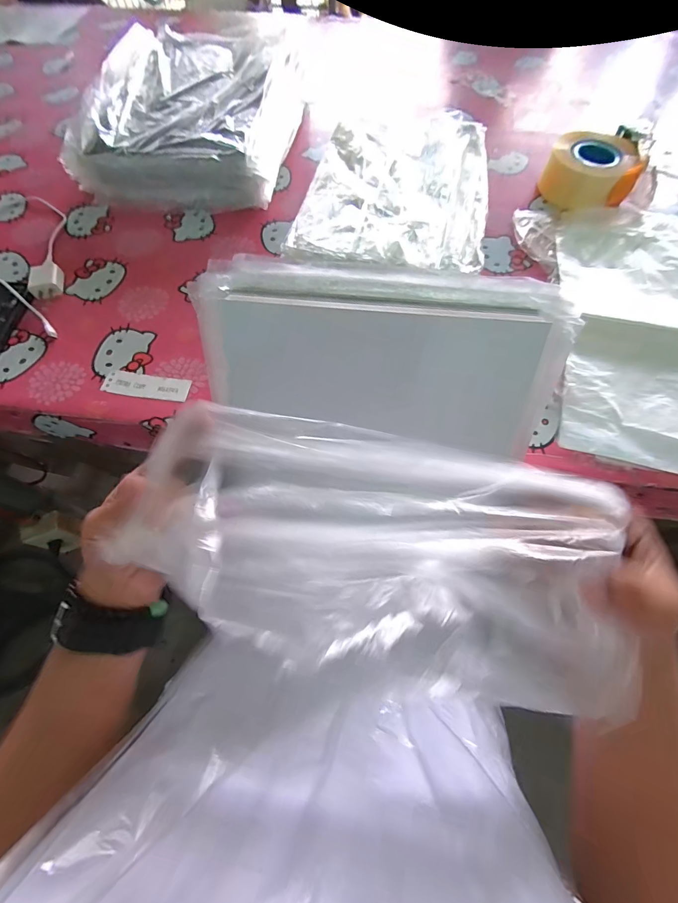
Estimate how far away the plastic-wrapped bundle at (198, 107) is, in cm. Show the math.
Edge pixels: (70, 121), (302, 121)
Physical size ≈ 39.4 cm
Size in pixels = 302 - 70 = 232 px
Focal length ≈ 360 px
Distance = focal length * physical size / size in pixels = 360 * 39.4 / 232 = 61.1 cm
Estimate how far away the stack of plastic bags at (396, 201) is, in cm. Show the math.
Edge pixels: (286, 234), (485, 233)
Physical size ≈ 30.4 cm
Size in pixels = sqrt((485 - 286)^2 + (234 - 233)^2) = 199 px
Distance = focal length * physical size / size in pixels = 360 * 30.4 / 199 = 55.0 cm
